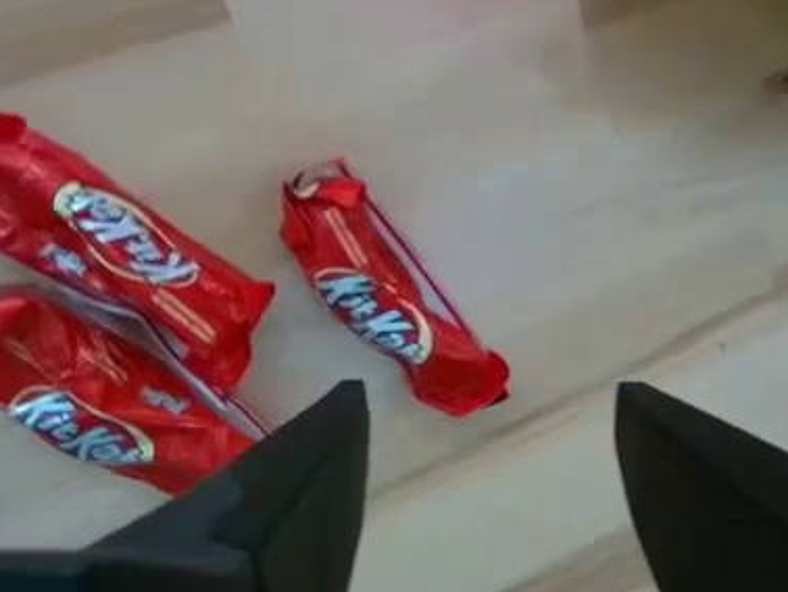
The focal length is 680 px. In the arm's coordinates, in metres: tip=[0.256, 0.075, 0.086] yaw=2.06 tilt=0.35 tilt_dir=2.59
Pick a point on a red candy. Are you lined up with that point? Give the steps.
Red candy: pixel (378, 292)
Where the gripper would land: (392, 321)
Error right in the image ≈ -0.003 m
Error up in the image ≈ 0.007 m
Image right, in the arm's axes = (cos(yaw), sin(yaw)) = (cos(2.06), sin(2.06)) = (-0.470, 0.883)
Image up, in the arm's axes = (-sin(yaw), cos(yaw)) = (-0.883, -0.470)
Move = error right * image right + error up * image up = -0.003 * (-0.470, 0.883) + 0.007 * (-0.883, -0.470) = (-0.005, -0.006) m
Goal = tip + move = (0.256, 0.075) + (-0.005, -0.006) = (0.251, 0.069) m
Distance to move = sqrt((-0.005)^2 + (-0.006)^2) = 0.008 m
Lined up (within 0.02 m)? 0.008 < 0.02, so yes
